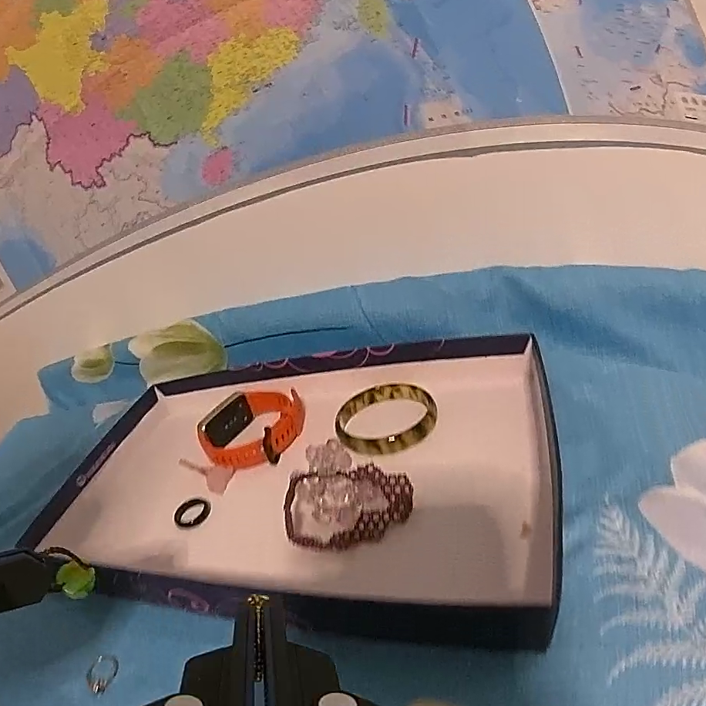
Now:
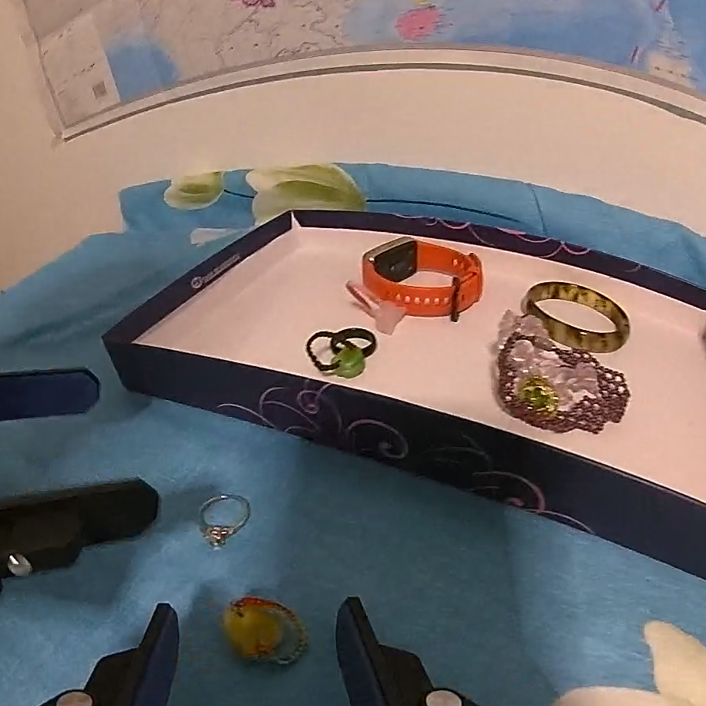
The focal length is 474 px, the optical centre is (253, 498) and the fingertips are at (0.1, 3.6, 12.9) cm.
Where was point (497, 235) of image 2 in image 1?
[312, 362]
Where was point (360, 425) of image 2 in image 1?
[174, 594]
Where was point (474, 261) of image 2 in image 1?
[292, 397]
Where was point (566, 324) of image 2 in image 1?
[363, 438]
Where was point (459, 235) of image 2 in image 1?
[283, 371]
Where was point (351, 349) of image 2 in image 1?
[186, 521]
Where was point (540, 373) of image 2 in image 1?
[322, 505]
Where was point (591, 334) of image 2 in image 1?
[387, 438]
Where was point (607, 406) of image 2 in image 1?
[388, 512]
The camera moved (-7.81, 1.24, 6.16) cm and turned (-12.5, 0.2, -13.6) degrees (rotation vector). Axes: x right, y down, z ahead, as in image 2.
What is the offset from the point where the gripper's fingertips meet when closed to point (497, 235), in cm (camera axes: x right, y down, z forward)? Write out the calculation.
In image 1: (312, 362)
Lens distortion: too large to triangulate
Estimated depth: about 22.5 cm
Right of the camera: about 14.7 cm
Down from the camera: about -15.8 cm
From the fingertips = (right, down, depth) - fingertips = (14.7, -15.8, 22.5) - (0.1, 3.6, 12.9) = (14.6, -19.4, 9.6) cm
Between the fingers? no
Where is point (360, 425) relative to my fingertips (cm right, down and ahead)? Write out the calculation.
In image 1: (174, 594)
Lens distortion: small
Corrected for the turn = (174, 594) rotated by (12.5, -0.2, 13.6) degrees = (166, 469)
Shift in x = 166 - 360 = -194 px
Pixels from centre = 166 - 253 = -87 px
Depth = (focal length * move right - pixels from centre * move ahead) / shift = (474 * (-7.81) - (-87) * 6.16) / (-194) = (-3701.94 - (-535.92)) / (-194) = -3166.02 / (-194) = 16.3 cm
Right of the camera: about 3.8 cm
Down from the camera: about -2.6 cm
From the fingertips = (right, down, depth) - fingertips = (3.8, -2.6, 16.3) - (0.1, 3.6, 12.9) = (3.7, -6.2, 3.4) cm
Between the fingers? no
